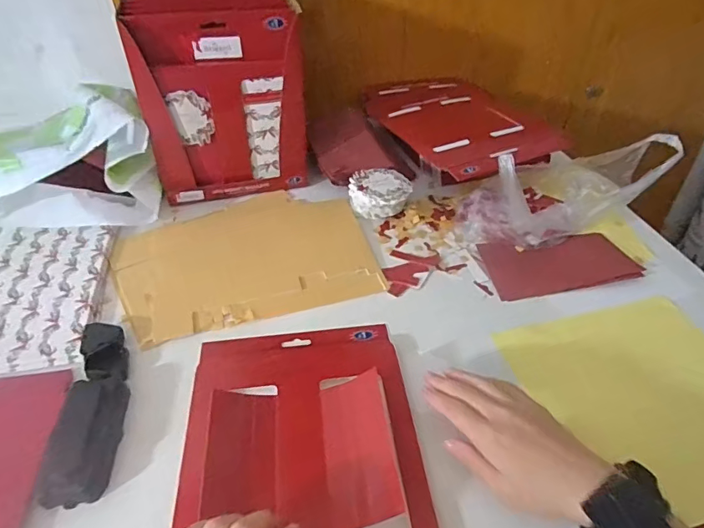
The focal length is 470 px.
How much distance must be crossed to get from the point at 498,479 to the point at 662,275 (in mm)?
375

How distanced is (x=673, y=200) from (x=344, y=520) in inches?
54.85

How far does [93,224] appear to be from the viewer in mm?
623

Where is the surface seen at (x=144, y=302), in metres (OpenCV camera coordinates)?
(-0.231, 0.043, 0.536)

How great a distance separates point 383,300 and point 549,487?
264mm

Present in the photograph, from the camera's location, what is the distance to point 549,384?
1.628 ft

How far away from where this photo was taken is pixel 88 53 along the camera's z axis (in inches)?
30.22

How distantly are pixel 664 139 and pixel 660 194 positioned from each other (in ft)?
3.166

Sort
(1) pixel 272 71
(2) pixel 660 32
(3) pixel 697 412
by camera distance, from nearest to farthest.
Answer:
(3) pixel 697 412 → (1) pixel 272 71 → (2) pixel 660 32

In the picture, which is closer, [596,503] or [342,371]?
[596,503]

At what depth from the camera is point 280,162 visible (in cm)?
68.1

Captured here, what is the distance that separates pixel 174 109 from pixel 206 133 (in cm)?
4.8

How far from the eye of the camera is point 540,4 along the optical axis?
0.888 metres

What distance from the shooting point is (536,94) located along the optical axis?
3.269 ft

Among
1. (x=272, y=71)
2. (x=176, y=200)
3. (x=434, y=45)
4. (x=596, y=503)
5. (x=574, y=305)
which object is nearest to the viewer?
(x=596, y=503)

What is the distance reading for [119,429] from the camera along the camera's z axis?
426 mm

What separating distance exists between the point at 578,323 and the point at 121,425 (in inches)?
18.00

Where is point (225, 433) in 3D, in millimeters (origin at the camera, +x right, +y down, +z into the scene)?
(-106, 142, 401)

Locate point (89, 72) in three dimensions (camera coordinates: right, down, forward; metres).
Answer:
(-0.425, -0.311, 0.780)

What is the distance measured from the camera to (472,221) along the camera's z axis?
63.1 cm

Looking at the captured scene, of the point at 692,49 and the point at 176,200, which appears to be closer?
the point at 176,200

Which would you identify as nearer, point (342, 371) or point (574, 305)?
point (342, 371)

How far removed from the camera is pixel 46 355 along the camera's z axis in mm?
481
